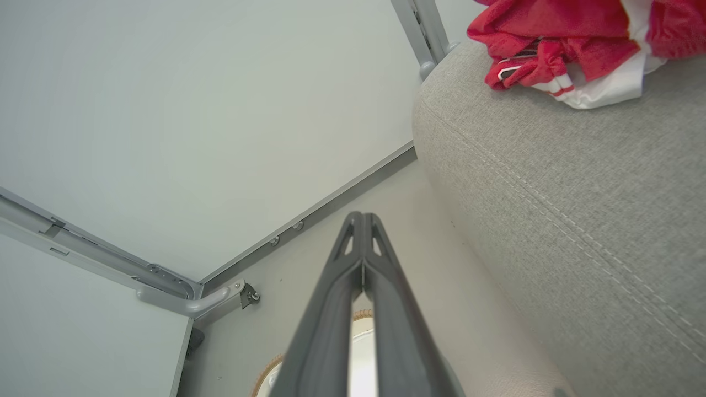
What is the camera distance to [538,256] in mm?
193

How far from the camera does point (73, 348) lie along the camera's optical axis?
0.52m

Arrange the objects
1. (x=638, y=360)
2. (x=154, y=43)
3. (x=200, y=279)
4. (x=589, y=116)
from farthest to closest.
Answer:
(x=200, y=279) → (x=154, y=43) → (x=589, y=116) → (x=638, y=360)

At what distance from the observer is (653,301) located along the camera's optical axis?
0.13m

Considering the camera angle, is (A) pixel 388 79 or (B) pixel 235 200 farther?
(B) pixel 235 200

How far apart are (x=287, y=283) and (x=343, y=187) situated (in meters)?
0.31

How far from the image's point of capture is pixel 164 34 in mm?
482

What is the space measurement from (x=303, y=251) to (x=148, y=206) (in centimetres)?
42.3

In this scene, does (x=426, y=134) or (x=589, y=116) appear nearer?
(x=589, y=116)

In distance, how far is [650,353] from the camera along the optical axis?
0.13 metres

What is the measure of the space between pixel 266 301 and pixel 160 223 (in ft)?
1.18

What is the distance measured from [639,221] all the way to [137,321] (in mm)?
915

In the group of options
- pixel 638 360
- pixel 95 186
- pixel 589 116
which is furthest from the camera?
pixel 95 186

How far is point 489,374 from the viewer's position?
399mm

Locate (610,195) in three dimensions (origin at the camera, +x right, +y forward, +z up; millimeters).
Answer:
(152, 154, 2)

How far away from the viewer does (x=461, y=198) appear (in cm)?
28.7

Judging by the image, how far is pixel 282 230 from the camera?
2.712 ft

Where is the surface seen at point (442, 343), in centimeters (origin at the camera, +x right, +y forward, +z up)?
(15.5, 46.1, -24.9)

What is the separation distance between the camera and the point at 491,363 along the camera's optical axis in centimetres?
40.4

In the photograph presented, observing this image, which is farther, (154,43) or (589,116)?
(154,43)

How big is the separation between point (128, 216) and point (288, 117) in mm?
503

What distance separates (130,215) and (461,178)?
81.2 cm

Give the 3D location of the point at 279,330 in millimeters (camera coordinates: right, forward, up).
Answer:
(-184, 684, -336)
